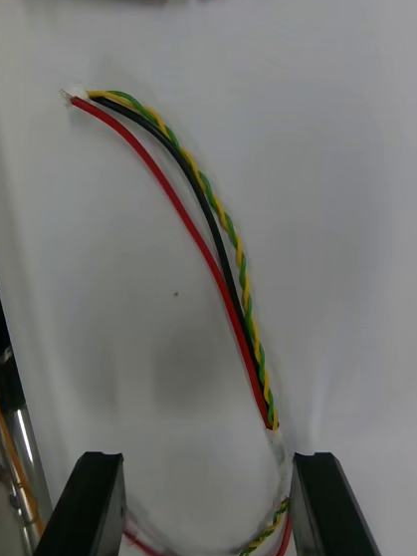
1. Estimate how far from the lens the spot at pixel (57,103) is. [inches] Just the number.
3.7
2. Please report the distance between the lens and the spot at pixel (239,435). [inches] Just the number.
4.6
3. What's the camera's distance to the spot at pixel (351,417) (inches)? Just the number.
4.3
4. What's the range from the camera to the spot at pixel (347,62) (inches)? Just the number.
3.3
